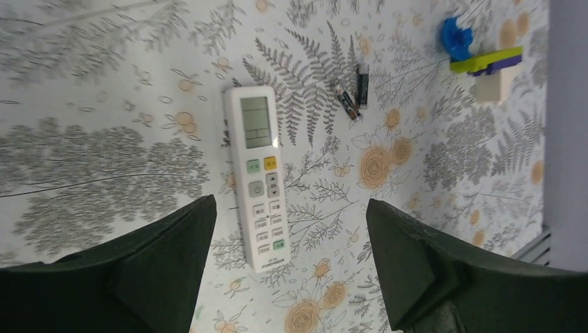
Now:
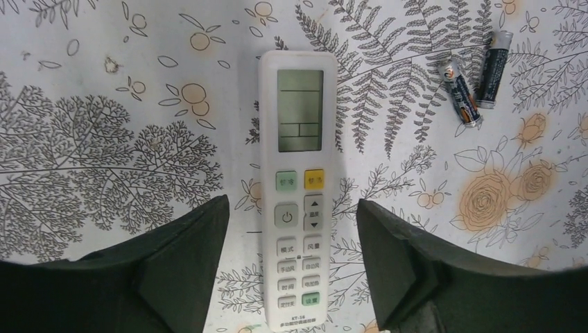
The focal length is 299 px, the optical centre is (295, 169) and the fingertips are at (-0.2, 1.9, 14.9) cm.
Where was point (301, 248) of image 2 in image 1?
[268, 209]
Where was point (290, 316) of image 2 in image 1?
[267, 259]
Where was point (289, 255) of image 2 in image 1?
[261, 216]
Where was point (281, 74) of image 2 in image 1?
[242, 101]
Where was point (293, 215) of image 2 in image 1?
[261, 188]
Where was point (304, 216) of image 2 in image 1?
[267, 188]
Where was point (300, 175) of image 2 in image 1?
[262, 162]
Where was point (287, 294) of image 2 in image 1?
[263, 243]
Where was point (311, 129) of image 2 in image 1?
[264, 132]
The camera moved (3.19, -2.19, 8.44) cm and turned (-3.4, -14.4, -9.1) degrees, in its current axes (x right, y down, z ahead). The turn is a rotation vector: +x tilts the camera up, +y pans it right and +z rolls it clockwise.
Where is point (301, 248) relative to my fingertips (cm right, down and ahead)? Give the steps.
Match in image 1: (268, 209)
Lens distortion: small
With the camera's turn undone = (268, 209) rotated by (3.4, 14.4, 9.1) degrees = (339, 192)
Disparity in y = 192 - 248 = -56 px
Pixels from centre = 192 - 169 = 23 px
Depth = (focal length · move down - pixels from centre · move ahead) / disparity = (299 · (-2.19) - 23 · 8.44) / (-56) = (-654.81 - 194.12) / (-56) = -848.93 / (-56) = 15.2 cm
Right of the camera = (x - centre x) · depth / focal length = (301 - 295) · 15.2 / 299 = 0.3 cm
Down from the camera = (y - centre y) · depth / focal length = (248 - 169) · 15.2 / 299 = 4.0 cm
From the fingertips = (right, down, depth) - fingertips = (0.3, 4.0, 15.2) - (-0.2, 1.9, 14.9) = (0.5, 2.1, 0.3) cm
Would the fingertips close on that exact spot? maybe
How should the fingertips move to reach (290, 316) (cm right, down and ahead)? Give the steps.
Match in image 1: (267, 259)
Lens distortion: small
With the camera's turn undone = (267, 259) rotated by (3.4, 14.4, 9.1) degrees = (330, 241)
Disparity in y = 241 - 316 = -75 px
Pixels from centre = 241 - 169 = 72 px
Depth = (focal length · move down - pixels from centre · move ahead) / disparity = (299 · (-2.19) - 72 · 8.44) / (-75) = (-654.81 - 607.68) / (-75) = -1262.49 / (-75) = 16.8 cm
Right of the camera = (x - centre x) · depth / focal length = (290 - 295) · 16.8 / 299 = -0.3 cm
Down from the camera = (y - centre y) · depth / focal length = (316 - 169) · 16.8 / 299 = 8.3 cm
From the fingertips = (right, down, depth) - fingertips = (-0.3, 8.3, 16.8) - (-0.2, 1.9, 14.9) = (-0.1, 6.4, 1.9) cm
Would the fingertips close on that exact spot? no
